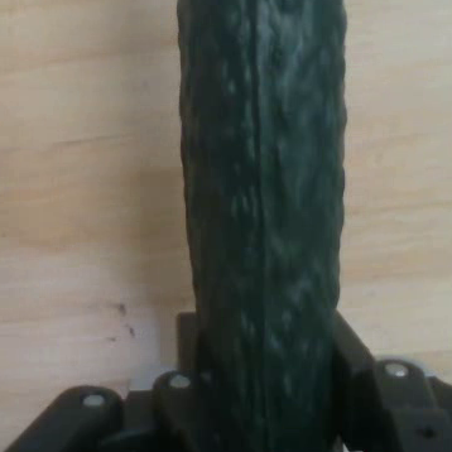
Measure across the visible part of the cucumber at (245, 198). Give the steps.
Real size ≈ 3.0 cm
Edge pixels: (186, 200), (342, 195)
Size in pixels = √((342 − 186)² + (200 − 195)²) = 156 px
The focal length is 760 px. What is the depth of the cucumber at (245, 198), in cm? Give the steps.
Distance from the camera = focal length × real size / size in pixels = 760 × 3.0 / 156 = 14.6 cm
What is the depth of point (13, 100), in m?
0.285
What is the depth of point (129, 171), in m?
0.273
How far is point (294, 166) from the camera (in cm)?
14.2
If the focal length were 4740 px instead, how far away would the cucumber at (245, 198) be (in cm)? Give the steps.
Distance from the camera = focal length × real size / size in pixels = 4740 × 3.0 / 156 = 91.2 cm
